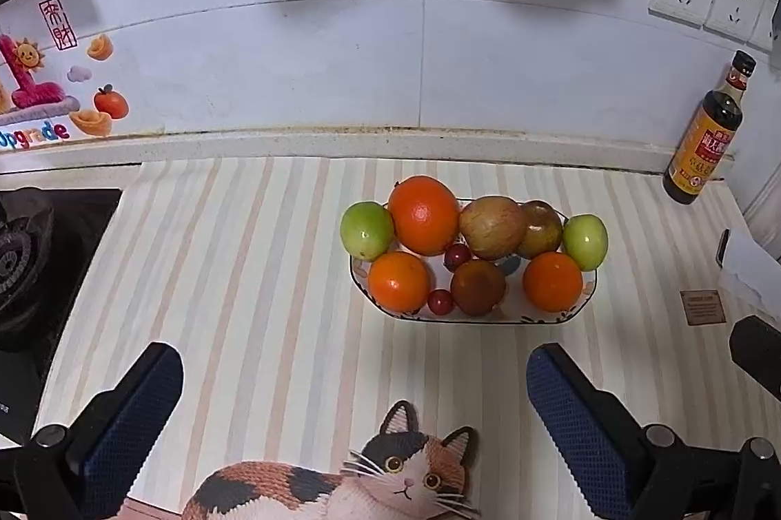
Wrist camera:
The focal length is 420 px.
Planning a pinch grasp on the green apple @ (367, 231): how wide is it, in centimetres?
Approx. 5.4 cm
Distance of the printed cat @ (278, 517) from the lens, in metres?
Approx. 0.315 m
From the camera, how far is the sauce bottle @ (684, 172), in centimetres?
Approx. 46.2 cm
